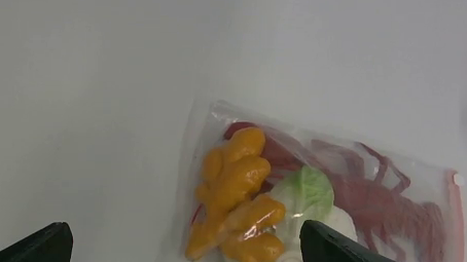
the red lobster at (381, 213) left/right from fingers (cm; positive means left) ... -21.7
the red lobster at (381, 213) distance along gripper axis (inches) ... 7.0
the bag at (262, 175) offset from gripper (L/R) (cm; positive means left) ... -6.9
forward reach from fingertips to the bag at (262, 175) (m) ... 0.152
